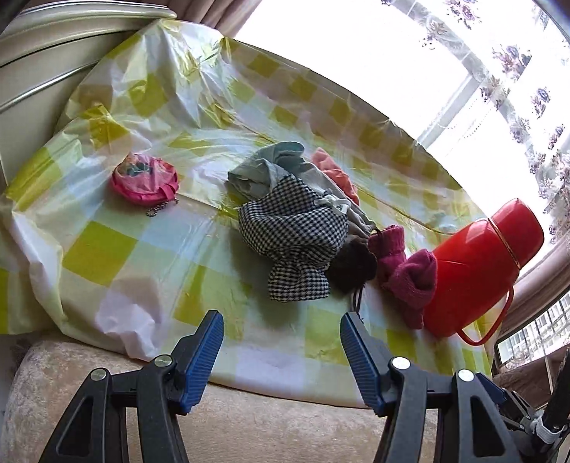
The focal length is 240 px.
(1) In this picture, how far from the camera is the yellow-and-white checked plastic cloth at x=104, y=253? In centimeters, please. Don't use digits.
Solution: Sixteen centimetres
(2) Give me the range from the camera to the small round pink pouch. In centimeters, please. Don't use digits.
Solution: Twenty centimetres
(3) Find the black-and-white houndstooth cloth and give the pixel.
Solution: x=296, y=234
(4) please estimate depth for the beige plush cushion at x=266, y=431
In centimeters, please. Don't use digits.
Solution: Twelve centimetres
